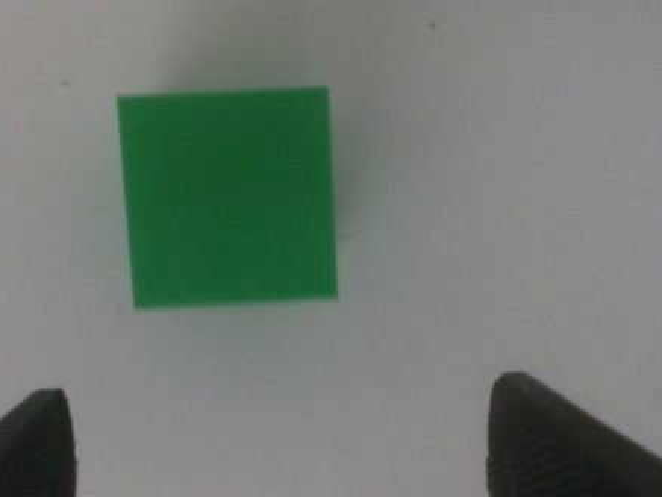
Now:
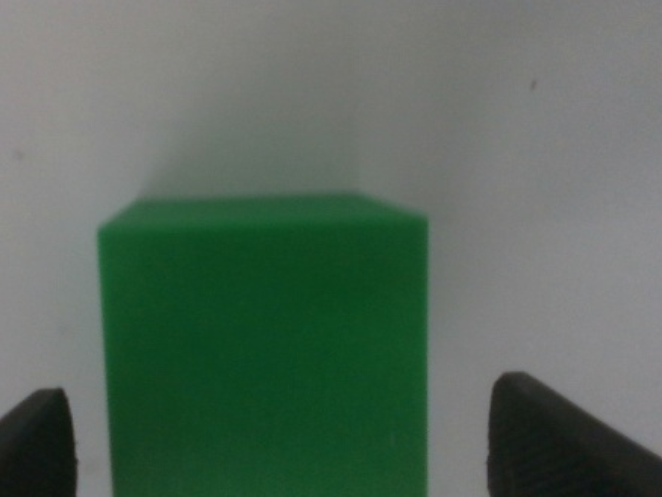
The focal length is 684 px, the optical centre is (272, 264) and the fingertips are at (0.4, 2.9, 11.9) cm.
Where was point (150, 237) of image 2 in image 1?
[152, 103]
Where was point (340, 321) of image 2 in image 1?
[273, 163]
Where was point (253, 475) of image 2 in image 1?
[219, 262]
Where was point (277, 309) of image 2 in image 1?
[231, 153]
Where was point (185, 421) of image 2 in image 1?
[173, 224]
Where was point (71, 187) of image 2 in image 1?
[101, 104]
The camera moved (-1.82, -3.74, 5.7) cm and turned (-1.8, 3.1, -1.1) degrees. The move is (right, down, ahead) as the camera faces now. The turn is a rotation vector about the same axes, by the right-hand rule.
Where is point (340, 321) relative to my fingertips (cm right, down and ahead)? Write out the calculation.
Same point in image 1: (273, 163)
Lens distortion: small
Corrected for the turn = (273, 163) rotated by (1.8, -3.1, 1.1) degrees = (238, 140)
Disparity in y = 140 − 321 = -181 px
Pixels from centre = 140 − 264 = -124 px
Depth = (focal length × move down − pixels from centre × move ahead) ÷ disparity = (684 × (-3.74) − (-124) × 5.7) ÷ (-181) = (-2558.16 − (-706.8)) ÷ (-181) = -1851.36 ÷ (-181) = 10.2 cm
Right of the camera = (x − centre x) × depth ÷ focal length = (340 − 272) × 10.2 ÷ 684 = 1.0 cm
Down from the camera = (y − centre y) × depth ÷ focal length = (321 − 264) × 10.2 ÷ 684 = 0.8 cm
From the fingertips = (right, down, depth) − fingertips = (1.0, 0.8, 10.2) − (0.4, 2.9, 11.9) = (0.6, -2.1, -1.7) cm
Is that point where the fingertips would close? no
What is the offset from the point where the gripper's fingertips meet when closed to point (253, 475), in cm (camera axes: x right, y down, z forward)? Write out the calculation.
Same point in image 1: (219, 262)
Lens distortion: small
Corrected for the turn = (219, 262) rotated by (1.8, -3.1, 1.1) degrees = (182, 239)
Disparity in y = 239 − 475 = -236 px
Pixels from centre = 239 − 264 = -25 px
Depth = (focal length × move down − pixels from centre × move ahead) ÷ disparity = (684 × (-3.74) − (-25) × 5.7) ÷ (-236) = (-2558.16 − (-142.5)) ÷ (-236) = -2415.66 ÷ (-236) = 10.2 cm
Right of the camera = (x − centre x) × depth ÷ focal length = (253 − 272) × 10.2 ÷ 684 = -0.3 cm
Down from the camera = (y − centre y) × depth ÷ focal length = (475 − 264) × 10.2 ÷ 684 = 3.1 cm
From the fingertips = (right, down, depth) − fingertips = (-0.3, 3.1, 10.2) − (0.4, 2.9, 11.9) = (-0.7, 0.2, -1.7) cm
Is that point where the fingertips would close? yes
